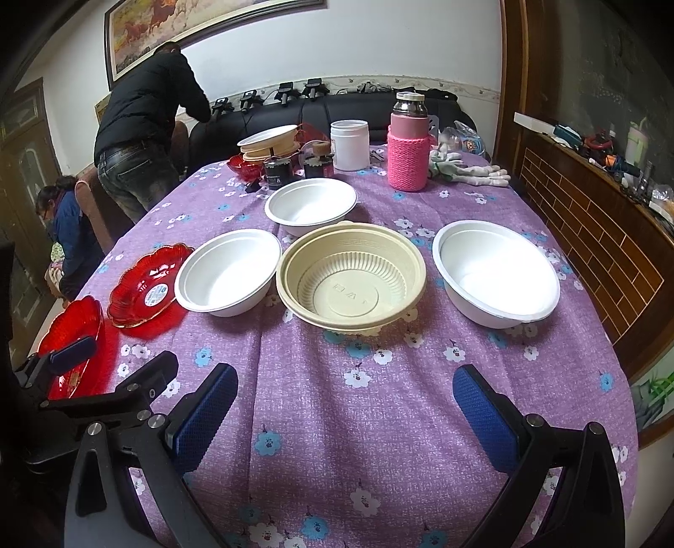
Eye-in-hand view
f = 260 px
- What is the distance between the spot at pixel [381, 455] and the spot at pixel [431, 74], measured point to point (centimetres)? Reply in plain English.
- As the crow flies, the spot at pixel [381, 455] to the spot at pixel [431, 74] is 185.7 cm.
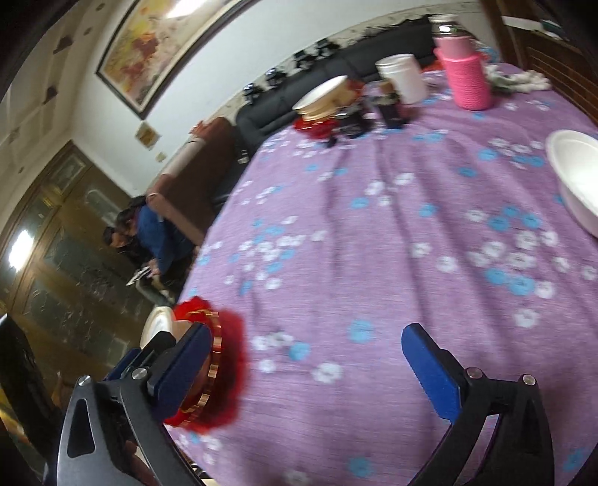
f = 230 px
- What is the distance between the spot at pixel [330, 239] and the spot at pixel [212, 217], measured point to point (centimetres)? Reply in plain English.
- As the crow flies, the spot at pixel [330, 239] to the spot at pixel [212, 217] is 134.6 cm.
